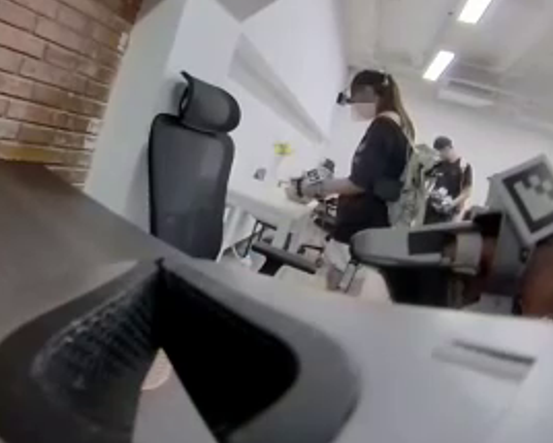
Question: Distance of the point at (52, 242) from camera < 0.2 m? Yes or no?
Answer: No

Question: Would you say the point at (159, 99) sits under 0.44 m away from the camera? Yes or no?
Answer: No

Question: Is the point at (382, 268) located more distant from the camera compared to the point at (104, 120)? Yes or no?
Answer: No

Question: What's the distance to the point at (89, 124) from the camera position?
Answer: 0.814 m

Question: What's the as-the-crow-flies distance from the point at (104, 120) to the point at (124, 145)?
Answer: 0.129 m

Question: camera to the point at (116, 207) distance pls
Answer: 0.882 m

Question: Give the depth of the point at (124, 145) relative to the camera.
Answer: 0.851 m

